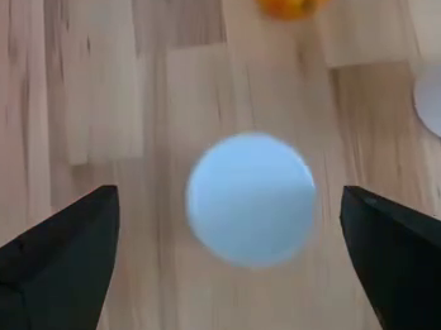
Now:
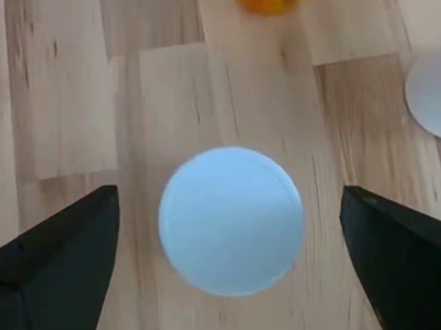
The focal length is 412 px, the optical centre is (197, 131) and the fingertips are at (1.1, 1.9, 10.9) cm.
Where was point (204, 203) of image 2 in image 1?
[230, 184]
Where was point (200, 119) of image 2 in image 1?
[221, 114]
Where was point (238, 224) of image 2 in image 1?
[260, 203]
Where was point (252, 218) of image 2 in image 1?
[273, 197]
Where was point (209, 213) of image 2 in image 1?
[235, 192]
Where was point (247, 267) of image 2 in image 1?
[267, 241]
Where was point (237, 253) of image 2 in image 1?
[259, 229]
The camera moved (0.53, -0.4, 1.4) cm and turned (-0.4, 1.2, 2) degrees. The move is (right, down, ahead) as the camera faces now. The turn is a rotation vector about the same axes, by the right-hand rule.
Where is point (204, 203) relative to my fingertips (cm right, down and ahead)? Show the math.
In image 1: (230, 184)
Lens distortion: small
Corrected for the turn = (230, 184) rotated by (0.4, -1.2, -2) degrees = (223, 180)
Shift in y = 180 − 203 = -23 px
Pixels from centre = 180 − 131 = 49 px
Depth = (focal length × move down − pixels from centre × move ahead) / shift = (412 × (-0.4) − 49 × 1.4) / (-23) = (-164.8 − 68.6) / (-23) = -233.4 / (-23) = 10.1 cm
Right of the camera = (x − centre x) × depth / focal length = (204 − 197) × 10.1 / 412 = 0.2 cm
Down from the camera = (y − centre y) × depth / focal length = (203 − 131) × 10.1 / 412 = 1.8 cm
From the fingertips = (right, down, depth) − fingertips = (0.2, 1.8, 10.1) − (1.1, 1.9, 10.9) = (-0.9, -0.1, -0.8) cm
Would closing now pinch that exact spot? yes
